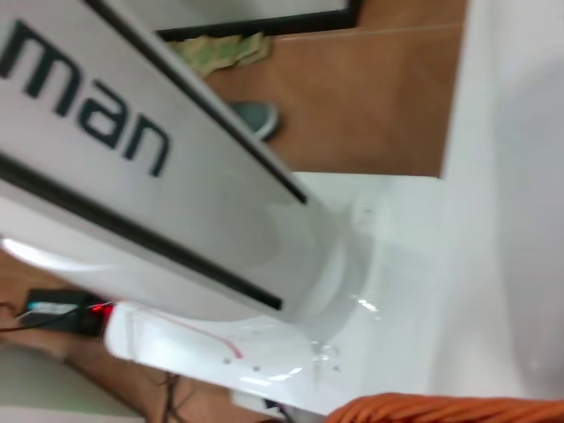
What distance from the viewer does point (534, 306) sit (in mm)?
269

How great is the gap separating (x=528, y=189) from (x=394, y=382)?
0.430 feet

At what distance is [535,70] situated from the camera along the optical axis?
1.001ft

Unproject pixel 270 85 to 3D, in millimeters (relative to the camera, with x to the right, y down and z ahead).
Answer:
(-23, -170, 712)

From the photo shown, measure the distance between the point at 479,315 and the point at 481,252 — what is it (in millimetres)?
35

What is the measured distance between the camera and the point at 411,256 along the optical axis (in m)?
0.33

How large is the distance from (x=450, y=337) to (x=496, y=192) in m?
0.08

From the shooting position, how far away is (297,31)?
2.388 feet

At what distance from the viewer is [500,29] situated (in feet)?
1.07

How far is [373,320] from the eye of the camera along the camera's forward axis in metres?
0.33

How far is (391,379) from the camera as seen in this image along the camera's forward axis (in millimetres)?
310

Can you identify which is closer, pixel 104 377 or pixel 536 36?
pixel 536 36

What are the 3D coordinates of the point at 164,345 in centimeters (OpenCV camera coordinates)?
(-9.0, 9.7, 39.2)

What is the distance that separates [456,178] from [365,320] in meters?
0.10

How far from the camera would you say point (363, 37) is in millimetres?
674

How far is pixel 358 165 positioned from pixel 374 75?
0.398ft

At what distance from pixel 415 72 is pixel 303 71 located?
0.15m

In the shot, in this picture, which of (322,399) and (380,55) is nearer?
(322,399)

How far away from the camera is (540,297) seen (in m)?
0.27

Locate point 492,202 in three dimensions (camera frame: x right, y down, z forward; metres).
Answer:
(0.114, -0.006, 0.299)

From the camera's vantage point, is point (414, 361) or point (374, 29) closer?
point (414, 361)
